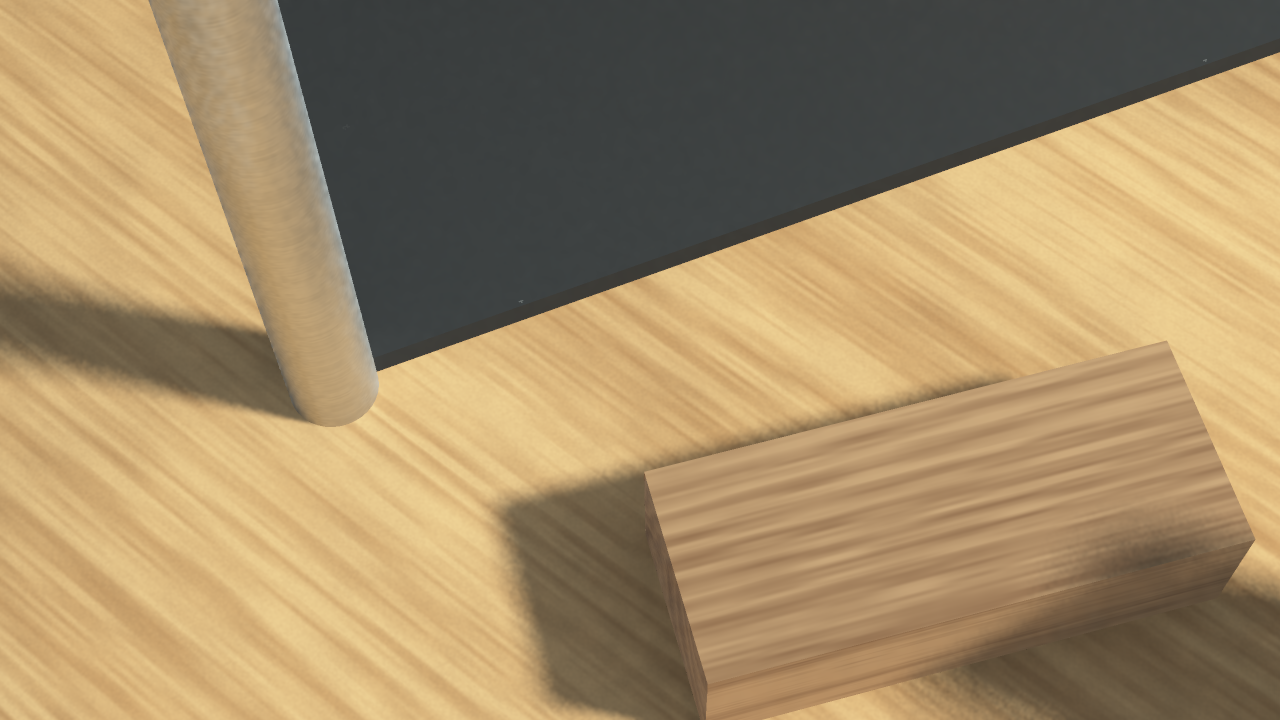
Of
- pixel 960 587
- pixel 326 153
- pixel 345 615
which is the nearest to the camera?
pixel 960 587

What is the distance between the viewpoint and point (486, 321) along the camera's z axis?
39.3cm

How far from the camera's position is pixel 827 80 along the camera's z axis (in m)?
0.417

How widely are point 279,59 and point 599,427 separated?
11.7 centimetres

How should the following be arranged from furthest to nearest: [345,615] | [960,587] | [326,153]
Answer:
[326,153]
[345,615]
[960,587]

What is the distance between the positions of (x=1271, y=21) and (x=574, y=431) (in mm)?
168

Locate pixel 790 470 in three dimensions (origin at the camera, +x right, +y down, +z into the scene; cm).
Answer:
(2.6, 1.9, 35.3)

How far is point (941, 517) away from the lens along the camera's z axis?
34.9 centimetres

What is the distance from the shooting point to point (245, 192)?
316mm

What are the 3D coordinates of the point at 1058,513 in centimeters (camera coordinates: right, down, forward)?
(7.1, 2.6, 34.9)

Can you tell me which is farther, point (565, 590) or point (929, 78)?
point (929, 78)

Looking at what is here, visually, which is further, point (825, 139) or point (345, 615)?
point (825, 139)

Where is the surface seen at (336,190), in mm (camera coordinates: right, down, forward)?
(-60, -33, 406)

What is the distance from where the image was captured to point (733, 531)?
34.8cm

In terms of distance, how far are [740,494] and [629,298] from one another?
63 millimetres

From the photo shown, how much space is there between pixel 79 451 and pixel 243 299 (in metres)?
0.043

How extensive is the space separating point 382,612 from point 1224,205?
18.3cm

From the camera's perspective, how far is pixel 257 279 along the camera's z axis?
342mm

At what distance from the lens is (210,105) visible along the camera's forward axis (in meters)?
0.295

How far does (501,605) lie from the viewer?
0.371 m

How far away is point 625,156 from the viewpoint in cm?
40.9

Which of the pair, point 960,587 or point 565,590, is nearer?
point 960,587

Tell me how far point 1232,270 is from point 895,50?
0.080 meters
